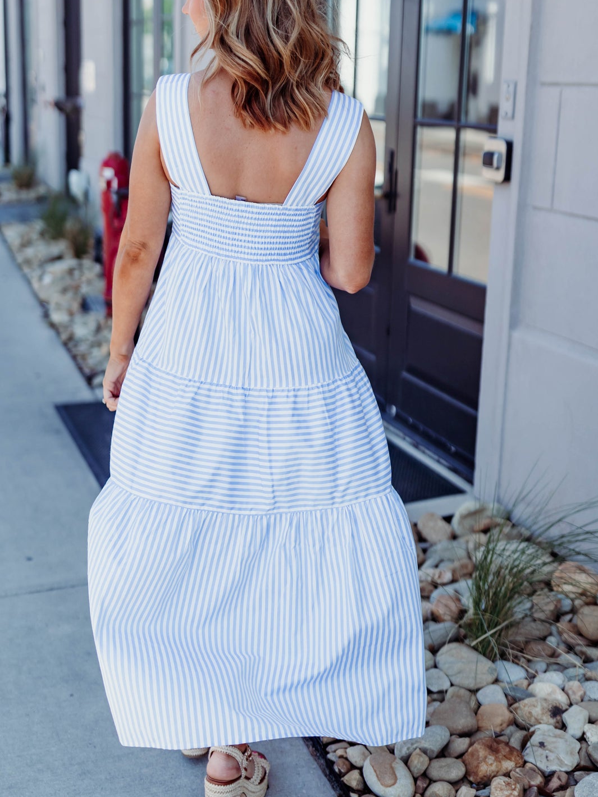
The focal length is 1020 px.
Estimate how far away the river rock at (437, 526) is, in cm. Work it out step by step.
Edges: (417, 527), (452, 527)
True size ≈ 11.3 cm
Apparent size = 452 - 417 = 35 px
Depth = focal length · true size / apparent size = 1020 · 11.3 / 35 = 329.3 cm
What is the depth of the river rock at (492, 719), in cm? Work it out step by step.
Edges: (476, 718), (514, 718)
True size ≈ 8.9 cm
Apparent size = 514 - 476 = 38 px
Depth = focal length · true size / apparent size = 1020 · 8.9 / 38 = 238.9 cm
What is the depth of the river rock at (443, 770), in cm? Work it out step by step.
Edges: (427, 767), (465, 772)
True size ≈ 8.5 cm
Apparent size = √((465 - 427)² + (772 - 767)²) = 38 px
Depth = focal length · true size / apparent size = 1020 · 8.5 / 38 = 228.2 cm
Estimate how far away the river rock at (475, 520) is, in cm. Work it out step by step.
Edges: (451, 524), (506, 510)
True size ≈ 18.7 cm
Apparent size = √((506 - 451)² + (524 - 510)²) = 57 px
Depth = focal length · true size / apparent size = 1020 · 18.7 / 57 = 334.6 cm
